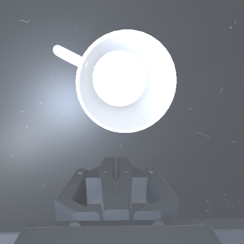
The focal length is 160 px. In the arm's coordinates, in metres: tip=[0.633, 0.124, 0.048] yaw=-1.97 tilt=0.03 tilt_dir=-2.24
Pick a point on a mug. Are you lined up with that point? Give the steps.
Mug: pixel (123, 80)
Going straight down, the gripper lands at: (113, 117)
Error right in the picture: about 0.017 m
Error up in the picture: about 0.058 m
Picture right, in the arm's axes = (cos(yaw), sin(yaw)) = (cos(-1.97), sin(-1.97)) = (-0.389, -0.921)
Picture up, in the arm's axes = (-sin(yaw), cos(yaw)) = (0.921, -0.389)
Move = error right * picture right + error up * picture up = 0.017 * (-0.389, -0.921) + 0.058 * (0.921, -0.389) = (0.047, -0.038) m
Goal = tip + move = (0.633, 0.124) + (0.047, -0.038) = (0.680, 0.086) m
Distance to move = sqrt(0.047^2 + (-0.038)^2) = 0.060 m
Lined up (within 0.02 m)? 0.060 >= 0.02, so no
